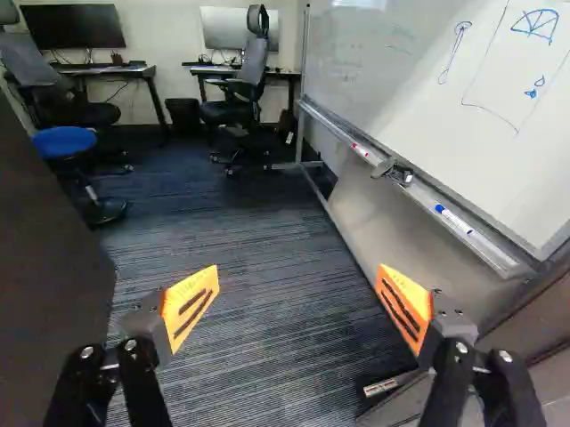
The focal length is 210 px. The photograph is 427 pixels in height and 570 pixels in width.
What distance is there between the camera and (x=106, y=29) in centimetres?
202.1

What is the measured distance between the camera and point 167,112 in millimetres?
2763

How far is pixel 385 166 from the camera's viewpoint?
76.0 cm

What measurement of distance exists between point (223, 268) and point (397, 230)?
3.175 ft

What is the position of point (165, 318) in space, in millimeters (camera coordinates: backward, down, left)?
(-118, 54, 72)

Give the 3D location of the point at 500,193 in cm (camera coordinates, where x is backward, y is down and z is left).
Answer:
(-50.3, -7.0, -50.2)

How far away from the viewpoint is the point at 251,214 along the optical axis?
5.294ft

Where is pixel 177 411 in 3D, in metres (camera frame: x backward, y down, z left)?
(-0.748, 0.683, 0.414)

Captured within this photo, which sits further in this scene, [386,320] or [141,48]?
[141,48]

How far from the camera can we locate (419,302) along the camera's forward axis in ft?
0.428

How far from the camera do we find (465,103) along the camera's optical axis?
0.557 meters

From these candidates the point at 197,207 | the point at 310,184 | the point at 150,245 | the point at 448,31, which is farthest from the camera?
the point at 310,184

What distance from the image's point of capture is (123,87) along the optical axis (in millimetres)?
2485

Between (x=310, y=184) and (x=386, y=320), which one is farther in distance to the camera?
(x=310, y=184)

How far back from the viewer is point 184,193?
178.0cm

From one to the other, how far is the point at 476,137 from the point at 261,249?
112.7 centimetres

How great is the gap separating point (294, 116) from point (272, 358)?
2.848 m

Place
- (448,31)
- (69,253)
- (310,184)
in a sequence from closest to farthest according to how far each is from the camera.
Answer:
(448,31)
(69,253)
(310,184)

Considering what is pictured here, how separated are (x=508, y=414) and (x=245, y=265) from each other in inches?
49.04

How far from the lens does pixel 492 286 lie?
661 mm

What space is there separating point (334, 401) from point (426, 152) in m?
0.961

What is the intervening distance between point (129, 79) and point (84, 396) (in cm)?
346.9

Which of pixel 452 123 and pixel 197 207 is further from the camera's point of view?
pixel 197 207
